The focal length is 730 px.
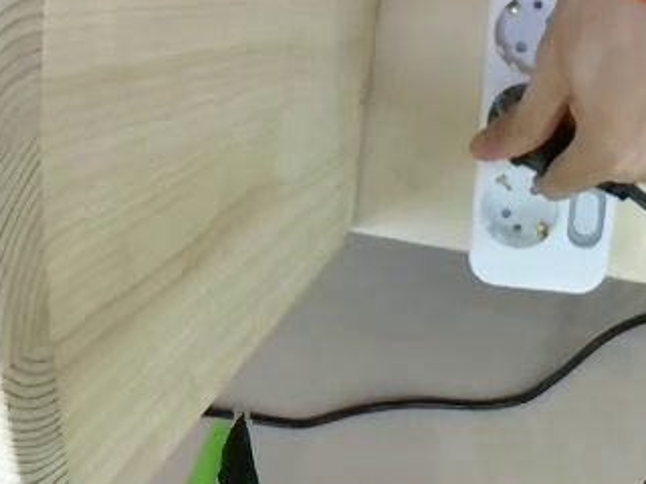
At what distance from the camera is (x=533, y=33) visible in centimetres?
31.7

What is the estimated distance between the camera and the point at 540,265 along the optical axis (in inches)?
13.63

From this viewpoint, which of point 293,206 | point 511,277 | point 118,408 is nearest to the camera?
point 118,408

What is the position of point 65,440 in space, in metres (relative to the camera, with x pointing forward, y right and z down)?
(0.154, -0.059, 0.044)

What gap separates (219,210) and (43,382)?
91 mm

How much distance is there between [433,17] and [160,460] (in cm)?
26.2

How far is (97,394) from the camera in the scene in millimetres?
166

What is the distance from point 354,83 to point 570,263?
138mm

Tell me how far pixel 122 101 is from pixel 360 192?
0.25 m

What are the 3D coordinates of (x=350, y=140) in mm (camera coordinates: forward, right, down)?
(366, 13, -51)

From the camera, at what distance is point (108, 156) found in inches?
6.11

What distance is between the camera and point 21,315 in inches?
5.24

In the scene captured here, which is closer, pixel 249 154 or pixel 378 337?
pixel 249 154

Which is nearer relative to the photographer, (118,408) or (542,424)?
(118,408)

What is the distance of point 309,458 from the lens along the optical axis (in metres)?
0.53

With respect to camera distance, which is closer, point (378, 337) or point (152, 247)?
point (152, 247)

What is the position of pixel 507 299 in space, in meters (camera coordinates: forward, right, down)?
(0.454, 0.116, 0.037)

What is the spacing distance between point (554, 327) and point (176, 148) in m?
0.33

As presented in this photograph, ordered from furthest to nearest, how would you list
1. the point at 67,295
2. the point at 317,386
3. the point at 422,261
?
the point at 317,386 > the point at 422,261 > the point at 67,295

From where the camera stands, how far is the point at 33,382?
139mm

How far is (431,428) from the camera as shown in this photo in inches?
19.60

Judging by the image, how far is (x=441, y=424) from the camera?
0.49 metres

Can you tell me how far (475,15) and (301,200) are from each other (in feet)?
0.47
